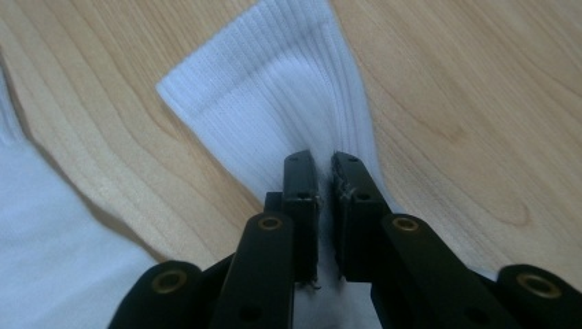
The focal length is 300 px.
Q: Please report the distance between the lens and pixel <391, 118>. Use cm. No need to be exact. Format: JSON
A: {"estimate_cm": 12}
Q: Could you check which is nearer to the camera, pixel <284, 119> or pixel <481, 156>? Format: JSON
A: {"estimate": "pixel <284, 119>"}
Q: Let me check the distance from pixel <467, 95> to pixel <391, 118>. Use cm. No need to be exact. Format: JSON
A: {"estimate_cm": 4}
Q: Give me the direct distance from pixel <481, 156> to pixel <551, 269>. Use cm. No need to be exact. Format: JSON
A: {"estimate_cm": 5}
Q: How far from the camera would you say pixel <551, 269> is (cm)? No need to be exact. Format: JSON
A: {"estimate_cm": 11}
Q: Say the depth of pixel <467, 95>. Use cm. No need to be exact. Format: JSON
A: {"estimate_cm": 13}
